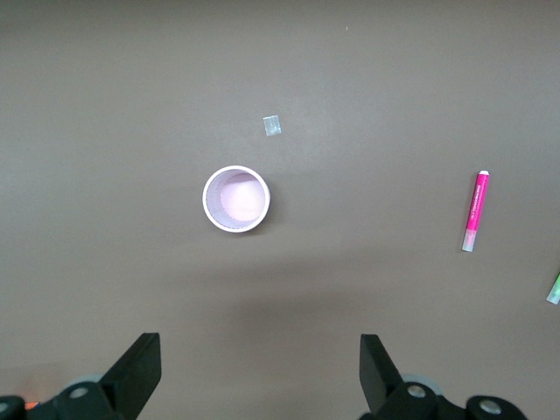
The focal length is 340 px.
[INFO] depth at the spot at pixel (488, 180) (cm): 53.7
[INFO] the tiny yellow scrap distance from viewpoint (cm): no tiny yellow scrap in this image
[INFO] camera-to-small pale scrap distance (cm): 52.9
